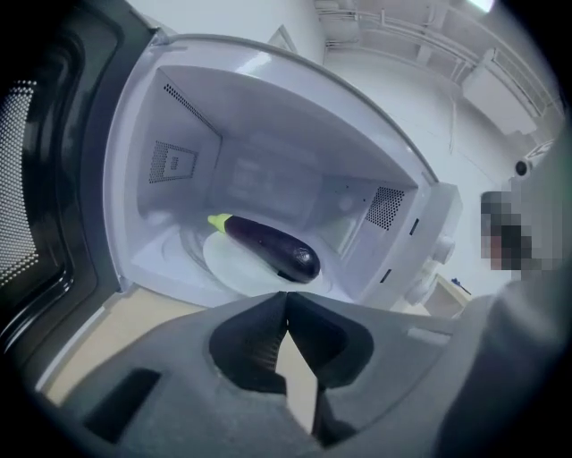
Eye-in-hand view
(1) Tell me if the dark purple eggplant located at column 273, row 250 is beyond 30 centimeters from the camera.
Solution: No.
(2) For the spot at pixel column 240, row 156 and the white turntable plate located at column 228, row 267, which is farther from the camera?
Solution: The spot at pixel column 240, row 156.
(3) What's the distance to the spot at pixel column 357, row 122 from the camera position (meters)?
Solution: Approximately 0.085 meters.
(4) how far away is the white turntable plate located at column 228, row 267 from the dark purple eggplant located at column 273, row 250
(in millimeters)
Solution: Approximately 53 millimeters.
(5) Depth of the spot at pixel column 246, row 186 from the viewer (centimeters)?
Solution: Approximately 34.6 centimeters.
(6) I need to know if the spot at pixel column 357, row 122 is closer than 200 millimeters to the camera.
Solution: Yes.
